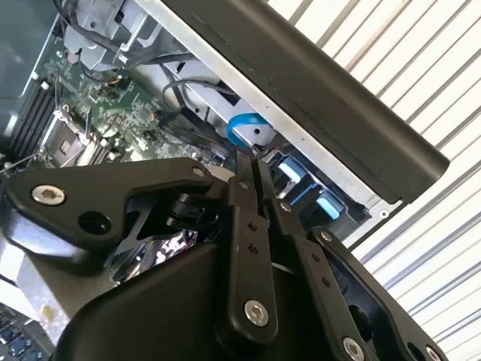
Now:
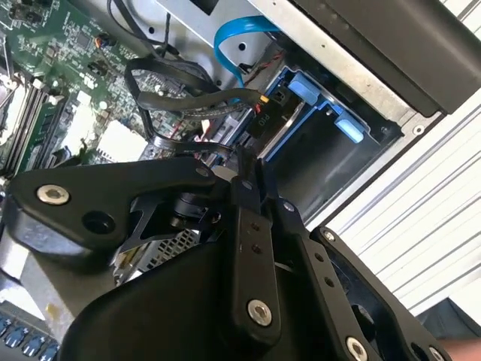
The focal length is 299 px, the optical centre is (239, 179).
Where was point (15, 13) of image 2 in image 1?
[101, 92]
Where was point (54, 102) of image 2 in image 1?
[112, 158]
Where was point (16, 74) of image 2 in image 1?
[91, 134]
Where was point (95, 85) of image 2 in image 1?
[146, 147]
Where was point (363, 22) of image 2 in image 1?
[332, 125]
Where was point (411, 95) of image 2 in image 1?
[375, 185]
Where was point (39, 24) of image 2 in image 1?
[116, 100]
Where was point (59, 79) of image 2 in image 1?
[120, 140]
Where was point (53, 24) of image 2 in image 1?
[126, 101]
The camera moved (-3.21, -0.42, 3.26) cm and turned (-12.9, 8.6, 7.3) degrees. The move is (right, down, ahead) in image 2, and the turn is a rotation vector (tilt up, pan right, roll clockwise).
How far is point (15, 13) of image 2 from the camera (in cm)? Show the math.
Match in image 1: (101, 92)
Lens distortion: small
Corrected for the turn = (101, 92) rotated by (12.9, -8.6, -7.3) degrees = (7, 26)
Parallax in y = 26 − 13 = 13 px
Pixels from centre = 26 − 179 = -153 px
Depth = (focal length × move down − pixels from centre × move ahead) ÷ parallax = (299 × (-0.42) − (-153) × 3.26) ÷ 13 = (-125.58 − (-498.78)) ÷ 13 = 373.2 ÷ 13 = 28.7 cm
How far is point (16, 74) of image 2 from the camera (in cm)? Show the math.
Match in image 1: (91, 134)
Lens distortion: small
Corrected for the turn = (91, 134) rotated by (12.9, -8.6, -7.3) degrees = (9, 79)
Parallax in x = 9 − 16 = -7 px, too small to triangulate
Estimated depth ≈ 31.1 cm
